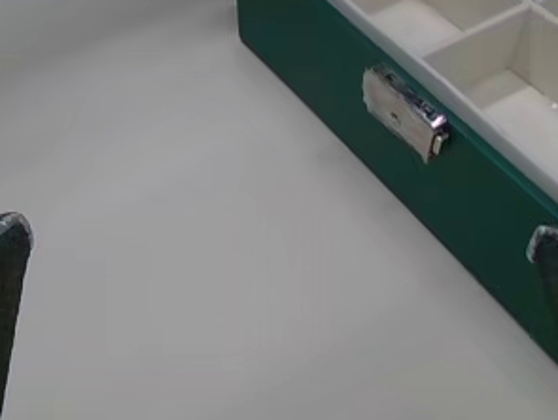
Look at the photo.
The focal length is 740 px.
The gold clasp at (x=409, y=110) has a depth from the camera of 9.2 in.
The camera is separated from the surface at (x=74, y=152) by 11.4 in.
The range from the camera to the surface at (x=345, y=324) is 9.6 in.
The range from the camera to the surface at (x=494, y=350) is 9.4 in.
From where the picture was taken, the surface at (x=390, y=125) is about 9.6 in away.
